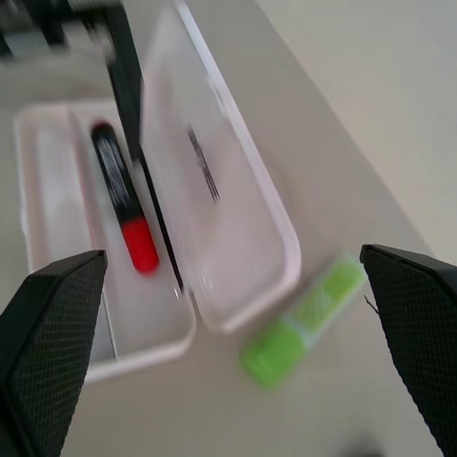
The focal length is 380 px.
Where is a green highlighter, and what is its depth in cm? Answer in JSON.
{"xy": [272, 354], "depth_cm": 21.3}
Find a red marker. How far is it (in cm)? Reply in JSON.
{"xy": [129, 211], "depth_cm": 24.6}
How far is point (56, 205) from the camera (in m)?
0.25
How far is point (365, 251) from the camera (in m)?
0.10
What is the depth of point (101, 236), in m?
0.25
